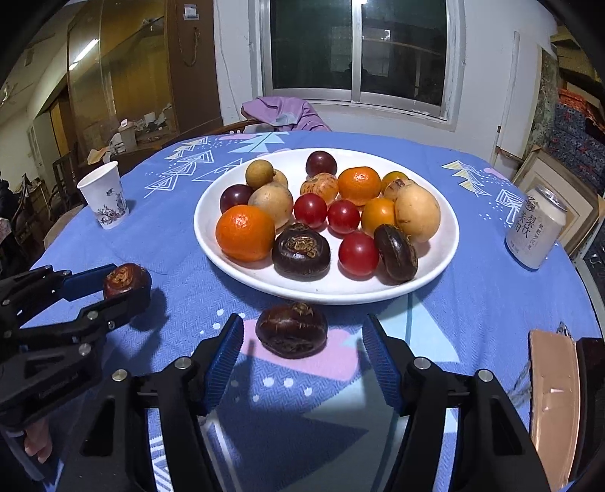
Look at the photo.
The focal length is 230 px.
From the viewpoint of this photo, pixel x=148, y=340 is 0.142 metres away.
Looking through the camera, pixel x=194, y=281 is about 0.184 metres away.
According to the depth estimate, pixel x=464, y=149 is 0.990 metres from the camera.
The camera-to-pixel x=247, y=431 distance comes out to 0.104 metres.
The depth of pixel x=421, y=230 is 0.159 metres.
